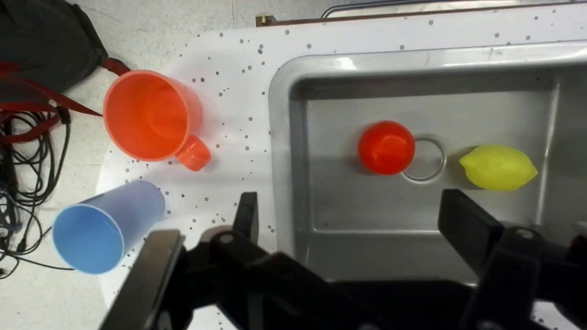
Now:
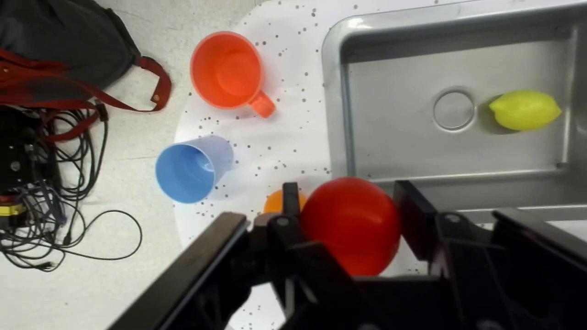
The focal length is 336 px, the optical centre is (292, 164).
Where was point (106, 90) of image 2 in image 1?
[68, 92]
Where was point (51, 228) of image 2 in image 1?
[4, 233]
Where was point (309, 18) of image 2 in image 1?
[255, 55]
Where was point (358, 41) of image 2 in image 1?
[314, 81]
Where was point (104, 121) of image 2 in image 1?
[66, 123]
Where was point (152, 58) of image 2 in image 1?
[120, 61]
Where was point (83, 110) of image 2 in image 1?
[42, 111]
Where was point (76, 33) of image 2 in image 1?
[29, 32]
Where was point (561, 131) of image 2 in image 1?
[537, 191]
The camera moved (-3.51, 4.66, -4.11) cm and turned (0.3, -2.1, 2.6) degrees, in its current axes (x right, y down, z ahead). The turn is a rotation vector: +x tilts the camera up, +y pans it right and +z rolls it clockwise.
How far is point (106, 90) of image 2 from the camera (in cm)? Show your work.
Same point in image 1: (68, 92)
Lens distortion: small
Without the rotation = (68, 92) rotated by (-0.3, 2.1, -2.6) degrees = (83, 105)
Disparity in x = 83 − 106 = -23 px
Pixels from centre = 83 − 292 = -209 px
Depth = (focal length × move right − pixels from centre × move ahead) / disparity = (336 × (-3.51) − (-209) × (-4.11)) / (-23) = (-1179.36 − 858.99) / (-23) = -2038.35 / (-23) = 88.6 cm
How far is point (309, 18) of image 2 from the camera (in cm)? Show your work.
Same point in image 1: (255, 55)
Lens distortion: small
Without the rotation = (255, 55) rotated by (-0.3, 2.1, -2.6) degrees = (263, 59)
Disparity in x = 263 − 309 = -46 px
Pixels from centre = 263 − 292 = -29 px
Depth = (focal length × move right − pixels from centre × move ahead) / disparity = (336 × (-3.51) − (-29) × (-4.11)) / (-46) = (-1179.36 − 119.19) / (-46) = -1298.55 / (-46) = 28.2 cm
